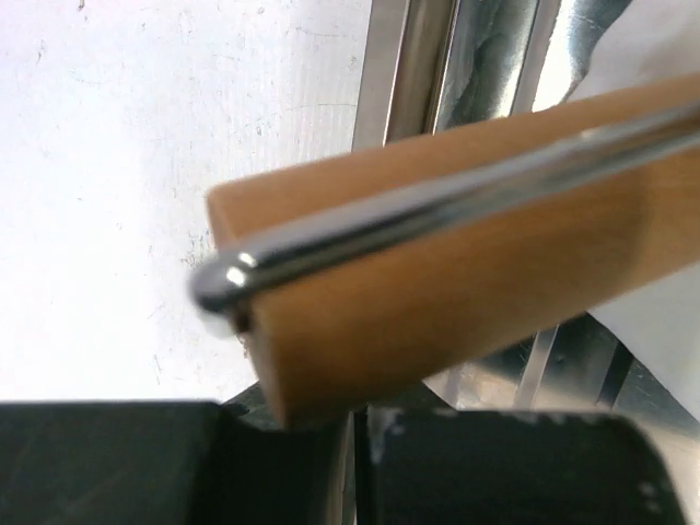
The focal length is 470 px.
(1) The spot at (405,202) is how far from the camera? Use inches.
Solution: 2.4 inches.
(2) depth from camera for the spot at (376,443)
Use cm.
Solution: It's roughly 3.2 centimetres from the lens.
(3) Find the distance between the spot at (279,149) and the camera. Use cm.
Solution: The camera is 15.8 centimetres from the spot at (279,149).
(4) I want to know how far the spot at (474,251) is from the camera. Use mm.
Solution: Depth: 61 millimetres.
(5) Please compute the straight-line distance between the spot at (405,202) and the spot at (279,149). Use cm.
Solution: Roughly 10.6 centimetres in a straight line.
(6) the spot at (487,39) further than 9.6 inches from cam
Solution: Nope.
